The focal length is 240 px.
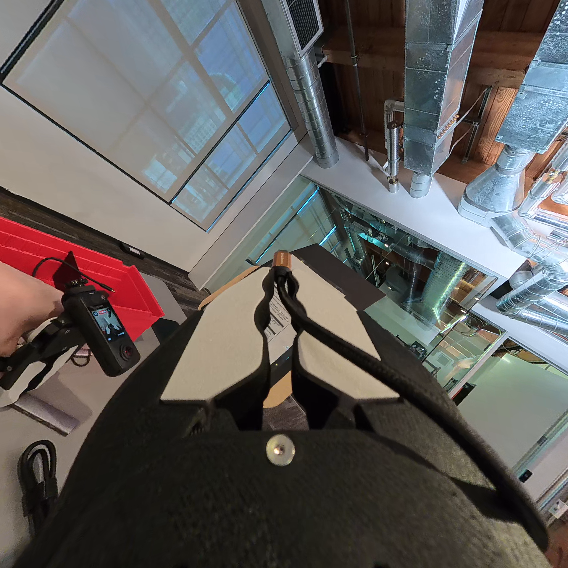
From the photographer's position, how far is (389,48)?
7.044 ft

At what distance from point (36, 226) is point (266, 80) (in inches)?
116.65

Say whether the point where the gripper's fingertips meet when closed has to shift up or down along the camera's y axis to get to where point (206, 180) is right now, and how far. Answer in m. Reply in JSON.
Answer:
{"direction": "up", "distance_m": 1.408}

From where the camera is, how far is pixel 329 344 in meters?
0.080

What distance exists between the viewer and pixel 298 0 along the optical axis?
188.5cm

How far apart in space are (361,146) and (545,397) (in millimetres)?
4069

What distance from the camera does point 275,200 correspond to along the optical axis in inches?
142.01

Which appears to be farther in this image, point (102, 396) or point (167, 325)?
point (167, 325)

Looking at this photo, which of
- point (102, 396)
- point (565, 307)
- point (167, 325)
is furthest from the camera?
point (565, 307)

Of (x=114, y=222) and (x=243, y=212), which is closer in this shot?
(x=114, y=222)

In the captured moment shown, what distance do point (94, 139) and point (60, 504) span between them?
3.188 meters

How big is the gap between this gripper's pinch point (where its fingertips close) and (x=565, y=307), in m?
3.678

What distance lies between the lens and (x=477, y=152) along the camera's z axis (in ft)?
8.622

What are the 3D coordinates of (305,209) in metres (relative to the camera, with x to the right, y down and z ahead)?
(0.439, -1.552, 4.951)

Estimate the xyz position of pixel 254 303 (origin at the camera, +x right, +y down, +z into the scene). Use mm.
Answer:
(-12, 8, 99)

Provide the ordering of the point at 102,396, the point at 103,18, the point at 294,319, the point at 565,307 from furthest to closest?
the point at 565,307 → the point at 103,18 → the point at 102,396 → the point at 294,319

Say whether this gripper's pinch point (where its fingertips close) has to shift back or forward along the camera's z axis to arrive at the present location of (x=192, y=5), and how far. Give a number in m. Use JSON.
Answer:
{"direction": "forward", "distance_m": 2.054}

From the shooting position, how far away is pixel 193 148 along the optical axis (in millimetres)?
2903

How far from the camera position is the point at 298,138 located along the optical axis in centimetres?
371.0

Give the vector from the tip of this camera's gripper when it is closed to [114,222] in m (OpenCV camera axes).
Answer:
(-1.958, -0.700, 2.613)

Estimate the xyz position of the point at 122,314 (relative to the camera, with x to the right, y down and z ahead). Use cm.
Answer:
(-33.4, 6.4, 49.4)

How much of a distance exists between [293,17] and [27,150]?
8.130 feet

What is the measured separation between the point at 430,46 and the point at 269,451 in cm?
228.5

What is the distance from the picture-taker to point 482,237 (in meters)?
2.450

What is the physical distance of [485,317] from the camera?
322.3 centimetres

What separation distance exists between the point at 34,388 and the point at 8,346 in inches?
3.42

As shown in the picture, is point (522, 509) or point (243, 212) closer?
point (522, 509)
